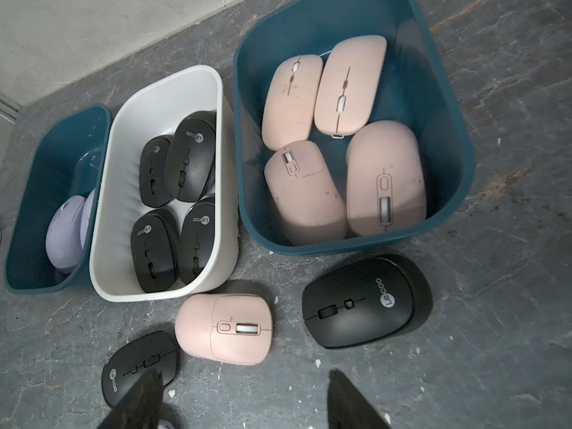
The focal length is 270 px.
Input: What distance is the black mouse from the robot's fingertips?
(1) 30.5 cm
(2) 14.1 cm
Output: (2) 14.1 cm
